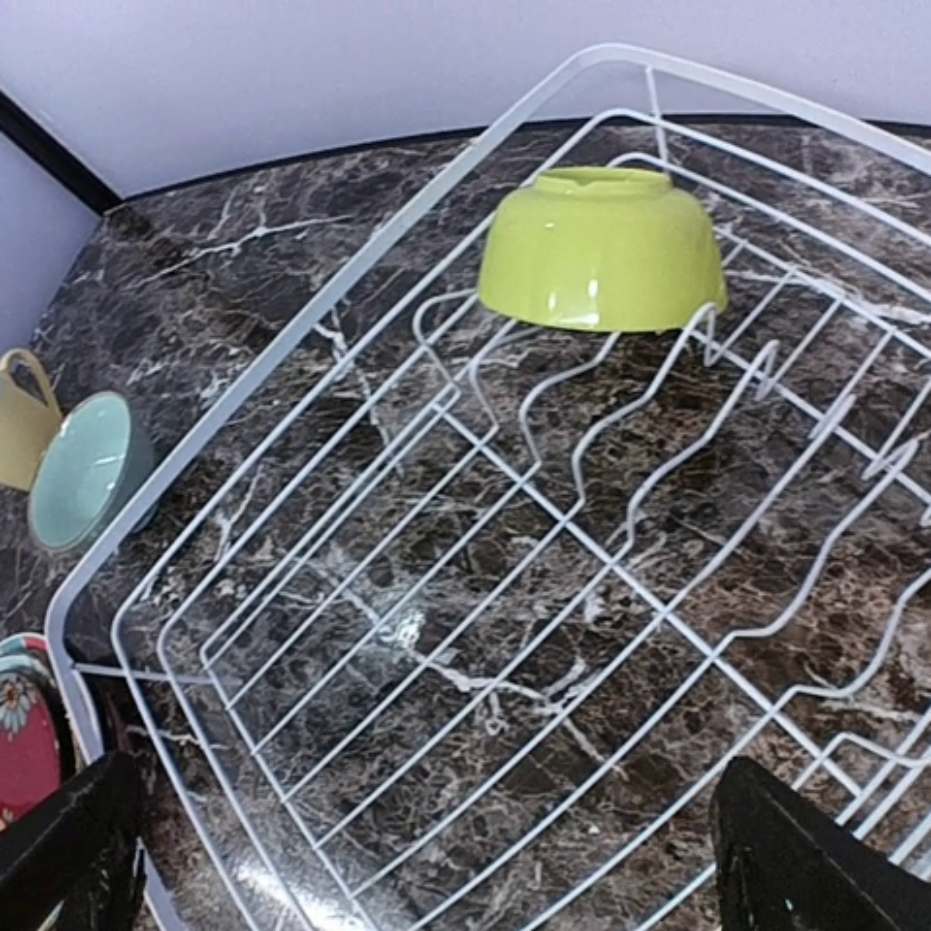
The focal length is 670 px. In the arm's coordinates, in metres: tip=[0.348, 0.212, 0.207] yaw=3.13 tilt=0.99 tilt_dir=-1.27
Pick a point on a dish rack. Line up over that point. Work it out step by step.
Dish rack: pixel (511, 573)
Spot straight below the gripper: (625, 783)
Gap right in the image ≈ -0.047 m
Gap up in the image ≈ 0.103 m
Image right, in the arm's axes = (cos(yaw), sin(yaw)) = (cos(3.13), sin(3.13)) = (-1.000, 0.012)
Image up, in the arm's axes = (-sin(yaw), cos(yaw)) = (-0.012, -1.000)
Move = gap right × image right + gap up × image up = -0.047 × (-1.000, 0.012) + 0.103 × (-0.012, -1.000) = (0.046, -0.104) m
New position = tip + move = (0.348, 0.212) + (0.046, -0.104) = (0.394, 0.108) m
Distance to move = √(0.046² + (-0.104)²) = 0.114 m
Lined up before the move (within 0.02 m)? 0.114 ≥ 0.02, so no
